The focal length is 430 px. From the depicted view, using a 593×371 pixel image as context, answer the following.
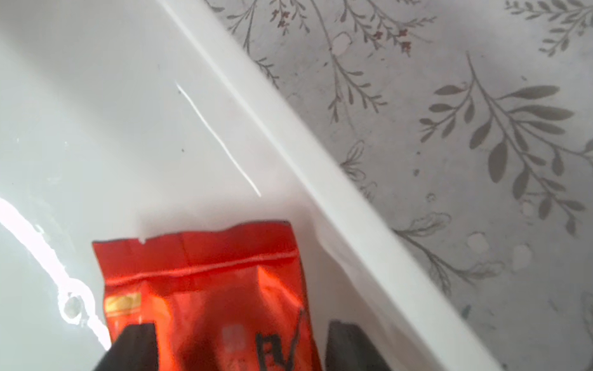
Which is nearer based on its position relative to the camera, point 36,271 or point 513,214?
point 36,271

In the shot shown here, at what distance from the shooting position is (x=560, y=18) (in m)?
0.169

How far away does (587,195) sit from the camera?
0.149 m

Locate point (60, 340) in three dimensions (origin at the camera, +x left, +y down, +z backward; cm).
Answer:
(7.2, 4.3, -13.0)

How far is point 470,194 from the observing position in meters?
0.158

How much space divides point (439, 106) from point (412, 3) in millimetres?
52

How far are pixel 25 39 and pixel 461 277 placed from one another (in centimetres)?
15.5

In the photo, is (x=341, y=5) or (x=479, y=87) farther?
(x=341, y=5)

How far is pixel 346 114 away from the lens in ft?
0.598

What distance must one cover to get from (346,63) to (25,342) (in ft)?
0.509

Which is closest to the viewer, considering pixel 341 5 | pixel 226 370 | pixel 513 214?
pixel 226 370

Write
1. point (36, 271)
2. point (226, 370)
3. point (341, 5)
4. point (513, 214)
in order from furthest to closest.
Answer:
1. point (341, 5)
2. point (513, 214)
3. point (36, 271)
4. point (226, 370)

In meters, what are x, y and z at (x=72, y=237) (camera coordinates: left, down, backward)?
(0.069, 0.015, -0.127)

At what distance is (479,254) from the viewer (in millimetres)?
152

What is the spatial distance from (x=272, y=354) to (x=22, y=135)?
96 mm

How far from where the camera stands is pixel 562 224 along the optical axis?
0.485ft

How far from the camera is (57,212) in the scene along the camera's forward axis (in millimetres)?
126

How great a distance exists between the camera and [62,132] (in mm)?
123

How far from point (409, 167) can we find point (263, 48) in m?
0.091

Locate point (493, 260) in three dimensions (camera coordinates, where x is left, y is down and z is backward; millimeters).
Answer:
(-61, 20, -150)

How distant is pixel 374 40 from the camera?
19.0 cm

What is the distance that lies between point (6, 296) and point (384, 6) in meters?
0.183

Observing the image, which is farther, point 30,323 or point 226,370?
point 30,323
